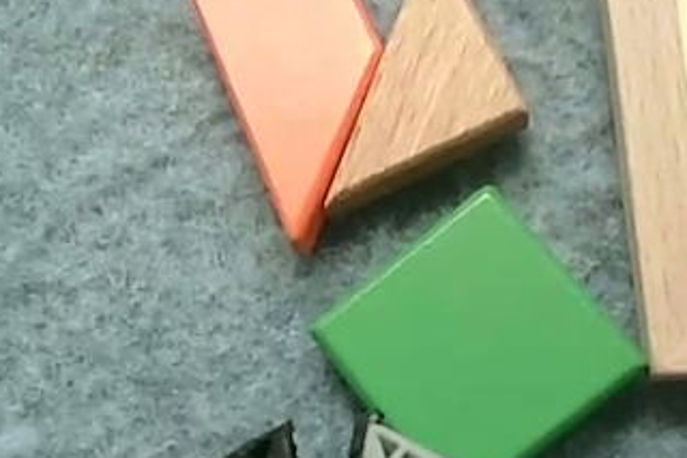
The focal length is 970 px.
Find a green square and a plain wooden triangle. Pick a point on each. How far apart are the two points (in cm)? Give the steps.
Green square: pixel (475, 345), depth ≈ 14.0 cm
Plain wooden triangle: pixel (443, 97), depth ≈ 14.8 cm
Difference in the image plane ≈ 3.8 cm
Depth difference = 14.8 - 14.0 = 0.8 cm
Distance = sqrt(difference in the image plane^2 + depth difference^2) = sqrt(3.8^2 + 0.8^2) = 3.9 cm
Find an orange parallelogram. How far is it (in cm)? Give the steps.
Position in the image: (280, 9)
Opposite edges: (219, 70), (364, 11)
Span in the image = sqrt((364 - 219)^2 + (70 - 11)^2) = 157 px
True span ≈ 2.5 cm
Depth = focal length * true span / span in the image = 970 * 2.5 / 157 = 15.4 cm
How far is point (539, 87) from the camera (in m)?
0.156
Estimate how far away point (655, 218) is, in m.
0.141
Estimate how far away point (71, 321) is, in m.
0.162
